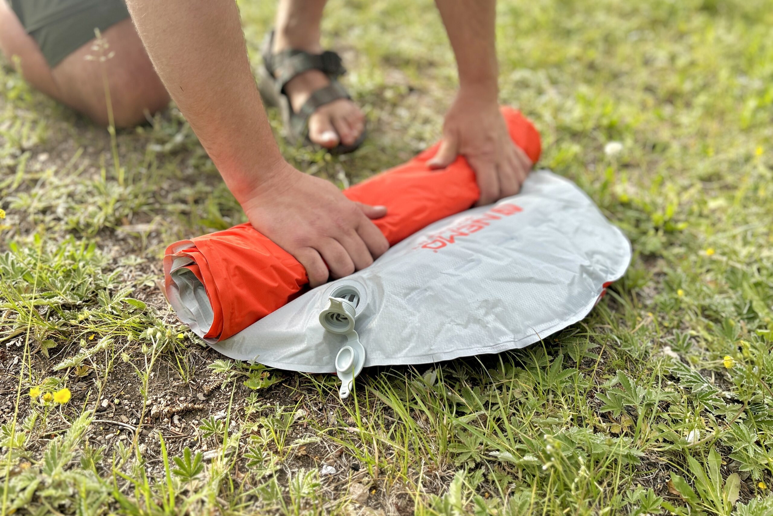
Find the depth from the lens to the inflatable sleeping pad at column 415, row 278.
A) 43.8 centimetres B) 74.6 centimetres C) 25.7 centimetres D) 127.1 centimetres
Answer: B
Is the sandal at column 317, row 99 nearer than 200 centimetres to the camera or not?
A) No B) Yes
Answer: B
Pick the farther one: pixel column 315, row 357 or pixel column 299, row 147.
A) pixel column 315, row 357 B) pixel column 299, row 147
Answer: B
